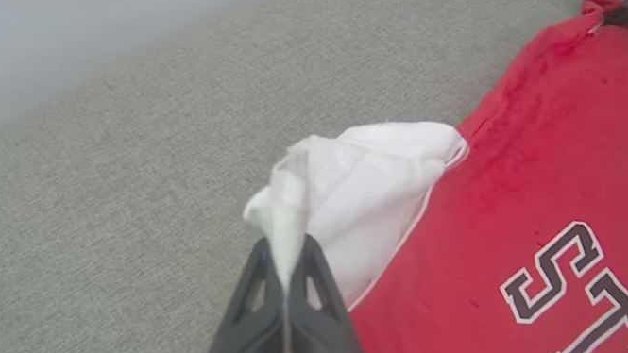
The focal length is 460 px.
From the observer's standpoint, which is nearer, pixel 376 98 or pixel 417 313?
pixel 417 313

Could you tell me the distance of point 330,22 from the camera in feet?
1.230

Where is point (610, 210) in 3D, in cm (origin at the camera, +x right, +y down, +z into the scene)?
(17.0, 1.9, 26.3)

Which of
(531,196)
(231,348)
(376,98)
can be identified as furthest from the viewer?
(376,98)

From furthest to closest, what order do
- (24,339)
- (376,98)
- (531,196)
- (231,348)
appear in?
(376,98), (531,196), (24,339), (231,348)

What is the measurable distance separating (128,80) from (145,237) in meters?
0.146

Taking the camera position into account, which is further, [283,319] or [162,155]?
[162,155]

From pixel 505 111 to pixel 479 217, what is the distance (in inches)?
3.32

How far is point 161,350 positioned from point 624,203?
0.267 metres

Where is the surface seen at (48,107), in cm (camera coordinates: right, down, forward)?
(-19.5, -5.1, 34.3)

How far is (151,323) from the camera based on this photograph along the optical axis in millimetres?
227

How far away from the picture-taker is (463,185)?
27.0 centimetres

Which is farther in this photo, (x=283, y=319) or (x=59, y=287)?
(x=59, y=287)

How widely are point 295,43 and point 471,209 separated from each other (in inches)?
7.27

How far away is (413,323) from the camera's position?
0.736 feet

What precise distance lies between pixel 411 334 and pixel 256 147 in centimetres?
14.5

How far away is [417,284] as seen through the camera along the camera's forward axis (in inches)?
9.30

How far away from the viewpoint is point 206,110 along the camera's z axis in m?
0.317

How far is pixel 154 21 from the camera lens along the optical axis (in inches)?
20.43

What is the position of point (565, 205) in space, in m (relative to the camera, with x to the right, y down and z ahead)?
(0.144, 0.016, 0.264)

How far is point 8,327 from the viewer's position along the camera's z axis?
0.748ft

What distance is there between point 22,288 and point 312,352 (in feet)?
0.763

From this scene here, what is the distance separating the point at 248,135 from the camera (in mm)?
299
